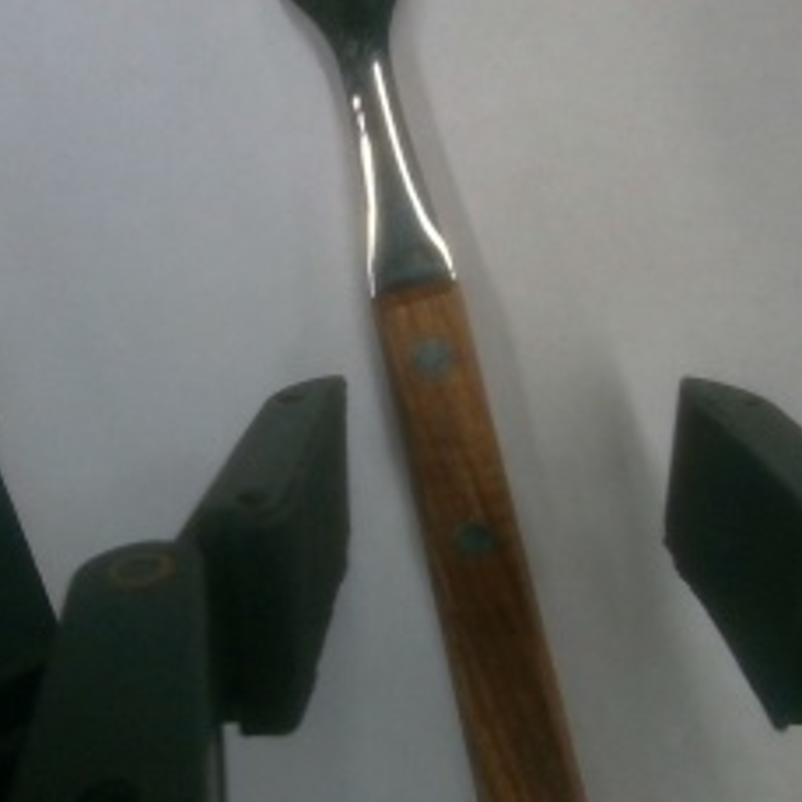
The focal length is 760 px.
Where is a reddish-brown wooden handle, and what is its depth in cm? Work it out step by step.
Pixel: (506, 688)
Edge pixels: (429, 559), (518, 538)
Size in pixels = √((518 - 429)² + (559 - 538)²) = 91 px
Actual size ≈ 1.4 cm
Depth = focal length · actual size / size in pixels = 760 · 1.4 / 91 = 11.7 cm
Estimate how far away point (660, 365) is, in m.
0.123
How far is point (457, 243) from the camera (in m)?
0.123
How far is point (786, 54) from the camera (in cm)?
12.2
